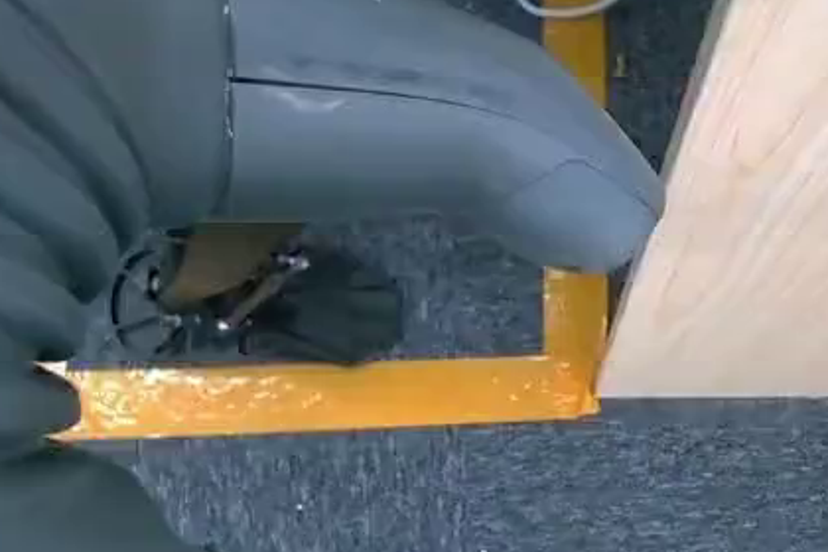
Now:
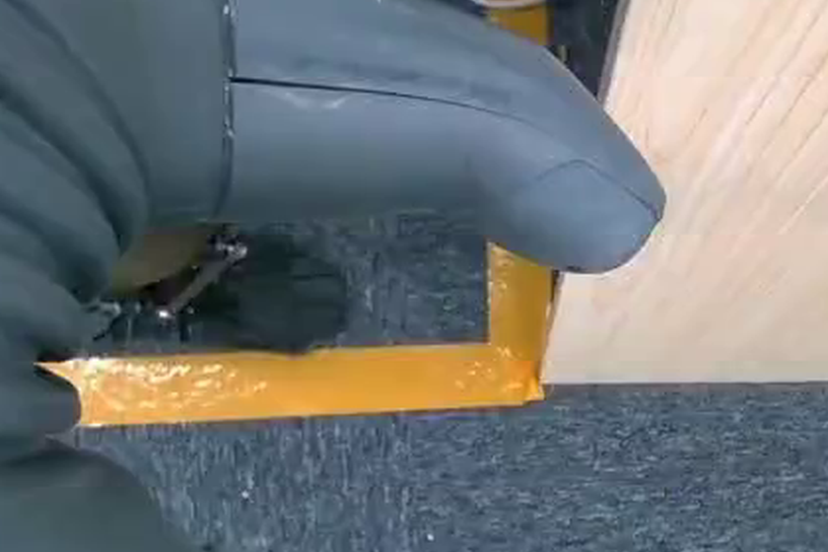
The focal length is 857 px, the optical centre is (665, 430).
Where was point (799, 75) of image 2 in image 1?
out of view
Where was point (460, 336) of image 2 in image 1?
[515, 349]
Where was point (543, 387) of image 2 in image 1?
[598, 401]
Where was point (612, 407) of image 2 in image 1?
[667, 421]
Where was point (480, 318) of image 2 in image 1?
[535, 331]
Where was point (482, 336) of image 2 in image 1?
[537, 349]
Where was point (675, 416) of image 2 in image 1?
[732, 432]
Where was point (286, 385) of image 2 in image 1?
[342, 397]
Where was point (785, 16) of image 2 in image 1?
out of view
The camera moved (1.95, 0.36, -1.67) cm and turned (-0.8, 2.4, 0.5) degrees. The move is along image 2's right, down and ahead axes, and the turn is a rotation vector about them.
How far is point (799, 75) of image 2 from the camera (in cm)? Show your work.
In image 1: out of view, so can't triangulate
Estimated depth: about 30.5 cm
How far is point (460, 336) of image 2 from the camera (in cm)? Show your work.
In image 1: (515, 349)
Lens distortion: small
With the camera's turn undone = (515, 349) rotated by (0.8, -2.4, -0.5) degrees = (477, 338)
Shift in x = 477 - 460 = 17 px
Pixels from centre = 477 - 665 = -188 px
Depth = (focal length * move right - pixels from centre * move ahead) / shift = (857 * 1.95 - (-188) * (-1.67)) / 17 = (1671.15 - 313.96) / 17 = 1357.19 / 17 = 79.8 cm
